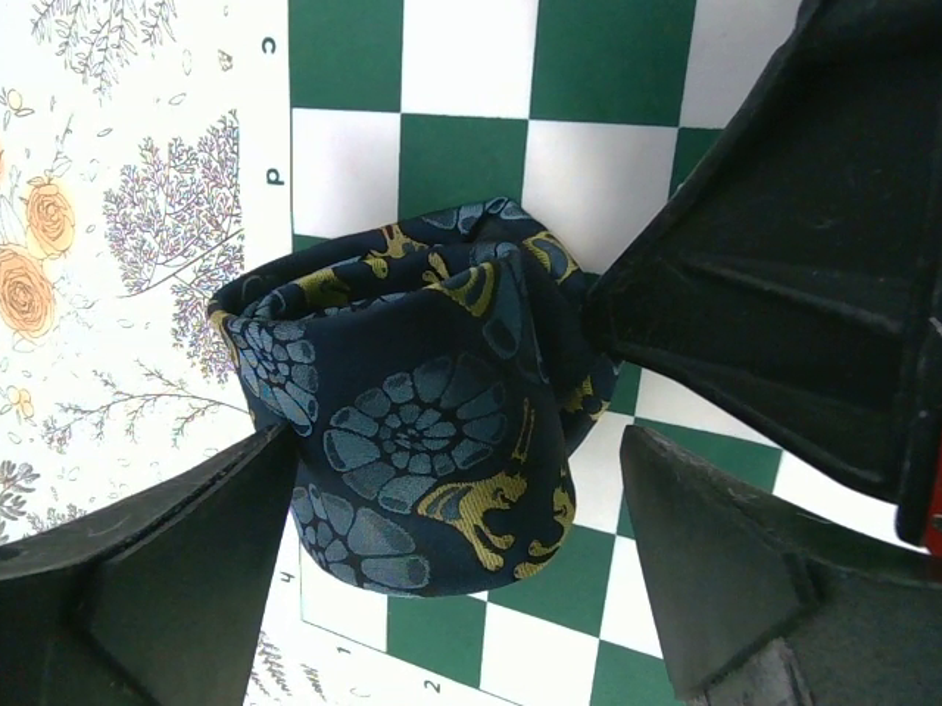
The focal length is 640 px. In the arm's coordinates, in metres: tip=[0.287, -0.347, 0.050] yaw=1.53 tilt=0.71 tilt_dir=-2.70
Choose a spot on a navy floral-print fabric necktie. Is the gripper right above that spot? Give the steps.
Navy floral-print fabric necktie: pixel (414, 352)
Spot straight below the gripper: (457, 439)
Error right in the picture ≈ 0.002 m
Error up in the picture ≈ 0.028 m
Picture right, in the arm's axes = (cos(yaw), sin(yaw)) = (cos(1.53), sin(1.53)) = (0.041, 0.999)
Picture up, in the arm's axes = (-sin(yaw), cos(yaw)) = (-0.999, 0.041)
Move = error right × picture right + error up × picture up = 0.002 × (0.041, 0.999) + 0.028 × (-0.999, 0.041) = (-0.028, 0.003) m
New position = tip + move = (0.287, -0.347) + (-0.028, 0.003) = (0.259, -0.344) m
Distance to move = √((-0.028)² + 0.003²) = 0.028 m
Lined up (within 0.02 m)? 0.028 ≥ 0.02, so no
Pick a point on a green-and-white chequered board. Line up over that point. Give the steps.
Green-and-white chequered board: pixel (557, 103)
Spot straight below the gripper: (457, 439)
Error right in the picture ≈ 0.012 m
Error up in the picture ≈ 0.079 m
Picture right, in the arm's axes = (cos(yaw), sin(yaw)) = (cos(1.53), sin(1.53)) = (0.041, 0.999)
Picture up, in the arm's axes = (-sin(yaw), cos(yaw)) = (-0.999, 0.041)
Move = error right × picture right + error up × picture up = 0.012 × (0.041, 0.999) + 0.079 × (-0.999, 0.041) = (-0.078, 0.015) m
New position = tip + move = (0.287, -0.347) + (-0.078, 0.015) = (0.209, -0.332) m
Distance to move = √((-0.078)² + 0.015²) = 0.079 m
Lined up before the move (within 0.02 m)? 0.079 ≥ 0.02, so no
